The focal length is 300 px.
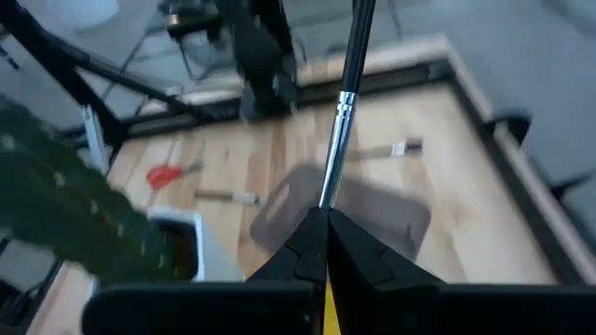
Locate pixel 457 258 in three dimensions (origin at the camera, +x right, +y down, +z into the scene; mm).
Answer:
(206, 115, 388)

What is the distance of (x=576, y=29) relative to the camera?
200.4 centimetres

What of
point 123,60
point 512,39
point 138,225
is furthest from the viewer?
point 123,60

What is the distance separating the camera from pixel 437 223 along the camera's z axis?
0.424 m

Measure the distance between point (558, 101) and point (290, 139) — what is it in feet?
5.959

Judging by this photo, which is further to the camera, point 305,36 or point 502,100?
point 305,36

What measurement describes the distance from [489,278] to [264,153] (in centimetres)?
40.7

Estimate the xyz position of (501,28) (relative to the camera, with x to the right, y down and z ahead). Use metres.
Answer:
(1.484, -1.034, 2.187)

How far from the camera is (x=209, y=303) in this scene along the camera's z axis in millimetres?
34

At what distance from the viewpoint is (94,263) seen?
247mm

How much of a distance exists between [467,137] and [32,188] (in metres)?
0.560

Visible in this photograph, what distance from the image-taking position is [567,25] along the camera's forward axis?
2.053 meters

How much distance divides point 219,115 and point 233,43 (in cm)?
18.0

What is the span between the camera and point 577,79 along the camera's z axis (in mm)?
1723

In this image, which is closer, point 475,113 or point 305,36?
point 475,113

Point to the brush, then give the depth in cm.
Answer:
(345, 102), 10.4 cm

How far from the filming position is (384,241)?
0.423 meters

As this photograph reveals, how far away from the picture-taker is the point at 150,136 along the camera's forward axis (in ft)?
2.303
